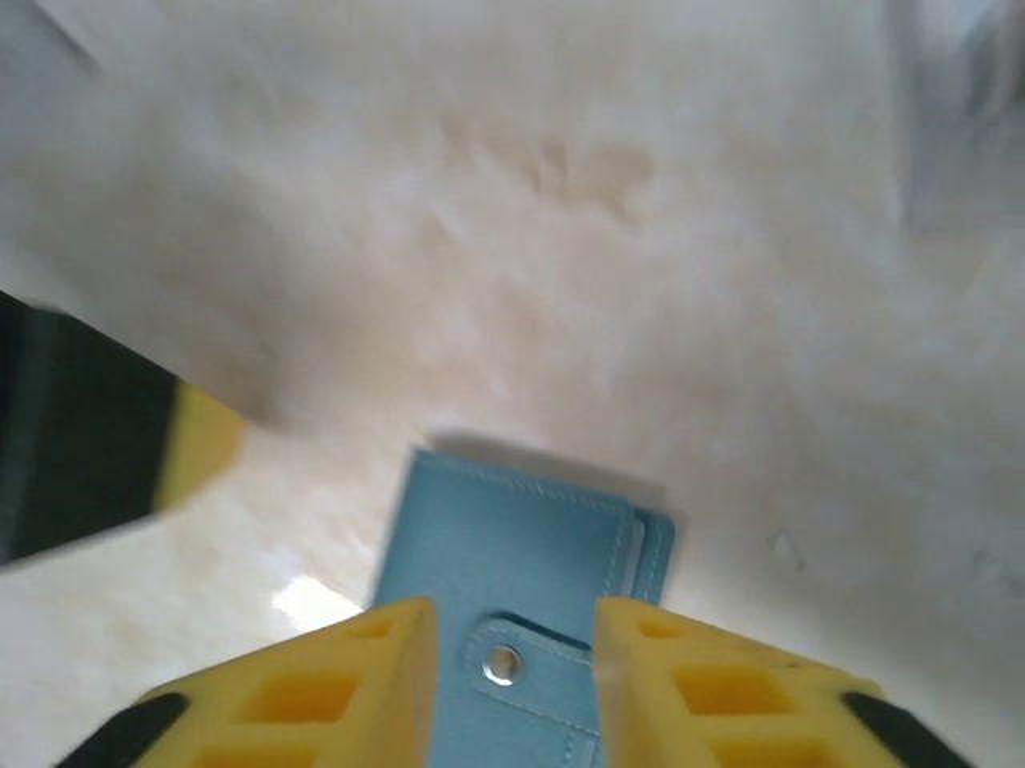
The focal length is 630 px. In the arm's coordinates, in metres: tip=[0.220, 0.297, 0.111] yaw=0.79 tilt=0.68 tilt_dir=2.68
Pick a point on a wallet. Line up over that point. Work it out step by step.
Wallet: at (514, 552)
Spot straight below the gripper: (590, 573)
Gap right in the picture ≈ -0.021 m
Gap up in the picture ≈ 0.006 m
Picture right, in the arm's axes = (cos(yaw), sin(yaw)) = (cos(0.79), sin(0.79)) = (0.704, 0.710)
Picture up, in the arm's axes = (-sin(yaw), cos(yaw)) = (-0.710, 0.704)
Move = gap right × picture right + gap up × picture up = -0.021 × (0.704, 0.710) + 0.006 × (-0.710, 0.704) = (-0.019, -0.011) m
New position = tip + move = (0.220, 0.297) + (-0.019, -0.011) = (0.201, 0.286) m
Distance to move = √((-0.019)² + (-0.011)²) = 0.022 m
Lined up already (within 0.02 m)? 0.022 ≥ 0.02, so no
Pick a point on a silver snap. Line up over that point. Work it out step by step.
Silver snap: at (503, 664)
Spot straight below the gripper: (590, 573)
Gap right in the picture ≈ -0.023 m
Gap up in the picture ≈ -0.025 m
Picture right, in the arm's axes = (cos(yaw), sin(yaw)) = (cos(0.79), sin(0.79)) = (0.704, 0.710)
Picture up, in the arm's axes = (-sin(yaw), cos(yaw)) = (-0.710, 0.704)
Move = gap right × picture right + gap up × picture up = -0.023 × (0.704, 0.710) + (-0.025) × (-0.710, 0.704) = (0.002, -0.034) m
New position = tip + move = (0.220, 0.297) + (0.002, -0.034) = (0.222, 0.263) m
Distance to move = √(0.002² + (-0.034)²) = 0.034 m
Lined up already (within 0.02 m)? 0.034 ≥ 0.02, so no
